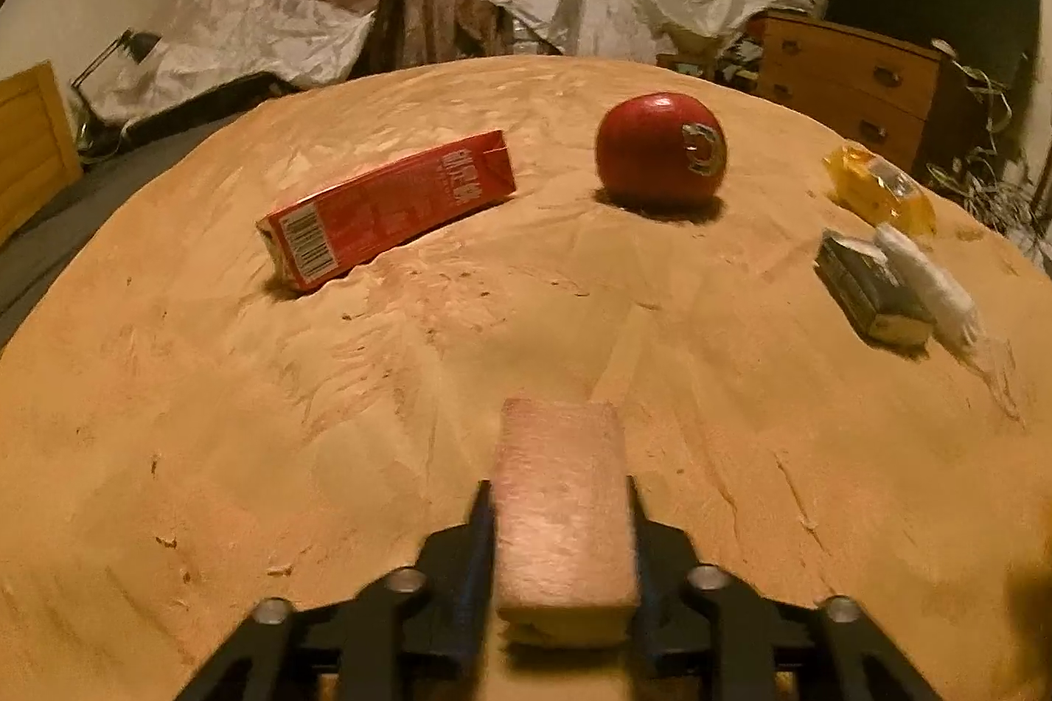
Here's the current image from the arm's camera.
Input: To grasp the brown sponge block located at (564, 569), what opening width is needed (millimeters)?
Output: 29
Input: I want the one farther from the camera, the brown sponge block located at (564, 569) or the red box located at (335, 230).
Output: red box
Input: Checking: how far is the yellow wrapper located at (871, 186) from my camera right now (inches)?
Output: 10.2
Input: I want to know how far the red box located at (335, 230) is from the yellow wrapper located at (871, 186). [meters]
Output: 0.357
